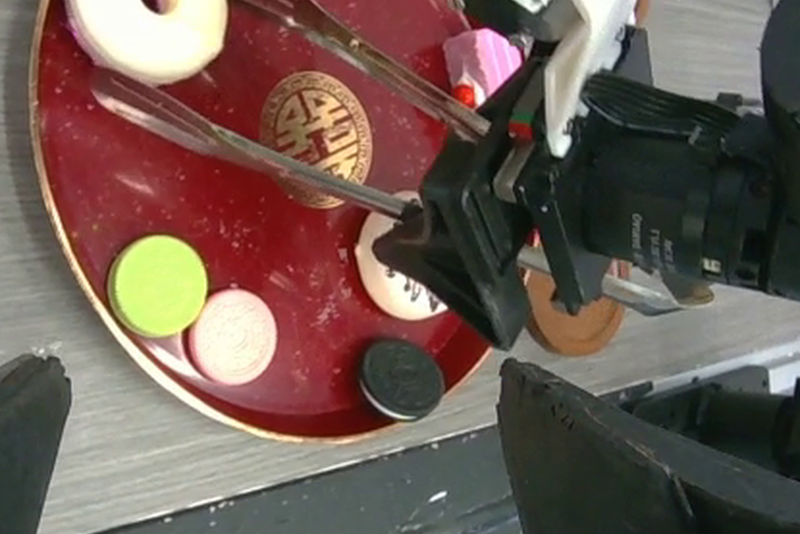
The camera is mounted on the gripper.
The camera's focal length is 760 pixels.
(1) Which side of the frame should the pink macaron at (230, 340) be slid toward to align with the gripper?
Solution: Right.
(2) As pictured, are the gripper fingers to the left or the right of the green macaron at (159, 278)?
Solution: Right.
